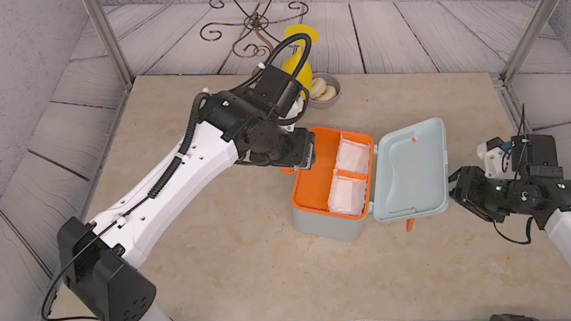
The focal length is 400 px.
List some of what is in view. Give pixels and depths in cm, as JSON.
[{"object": "small grey bowl", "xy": [331, 81], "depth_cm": 114.1}]
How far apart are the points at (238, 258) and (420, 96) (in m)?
0.685
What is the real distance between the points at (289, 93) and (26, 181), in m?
0.594
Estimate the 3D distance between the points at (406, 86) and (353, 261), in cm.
56.1
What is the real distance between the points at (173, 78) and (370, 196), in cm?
71.9
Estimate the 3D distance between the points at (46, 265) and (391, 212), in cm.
75.0
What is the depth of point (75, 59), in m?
0.997
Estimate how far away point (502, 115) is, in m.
1.155
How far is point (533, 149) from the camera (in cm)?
62.3
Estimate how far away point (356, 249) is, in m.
0.893
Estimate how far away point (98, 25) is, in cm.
109.0
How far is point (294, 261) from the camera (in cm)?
88.1
